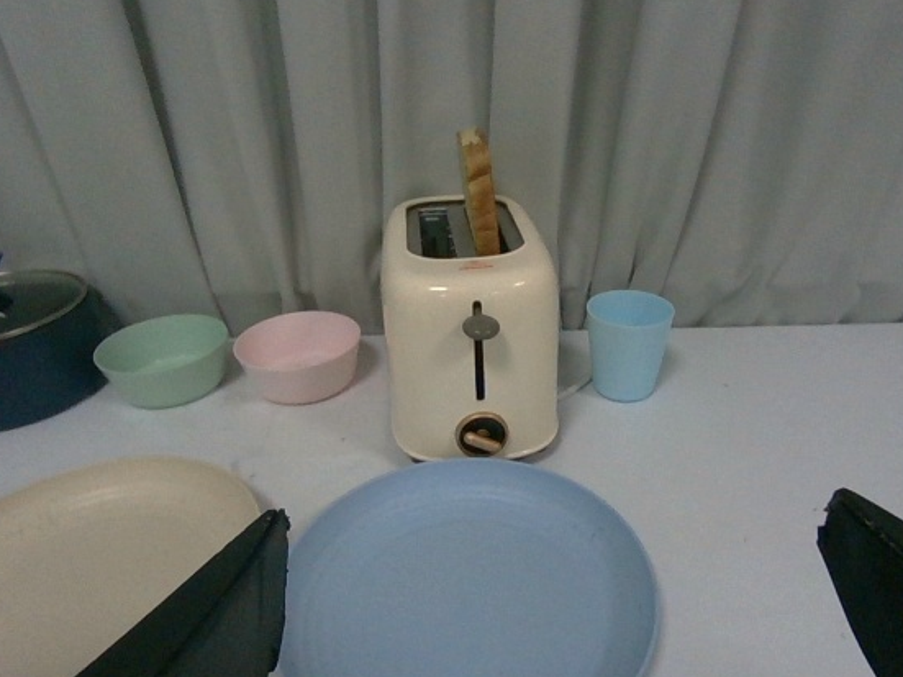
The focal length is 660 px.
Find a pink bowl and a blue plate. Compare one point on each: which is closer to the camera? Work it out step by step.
Pink bowl: at (287, 376), depth ≈ 57.4 cm
Blue plate: at (472, 597), depth ≈ 40.3 cm
Comparison: 40.3 < 57.4
Closer to the camera: blue plate
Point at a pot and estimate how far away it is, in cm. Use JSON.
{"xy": [28, 330], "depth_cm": 55.6}
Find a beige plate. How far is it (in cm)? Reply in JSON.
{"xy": [69, 559], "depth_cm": 44.0}
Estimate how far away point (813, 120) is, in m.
0.581
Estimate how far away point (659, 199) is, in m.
0.616
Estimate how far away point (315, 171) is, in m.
0.591
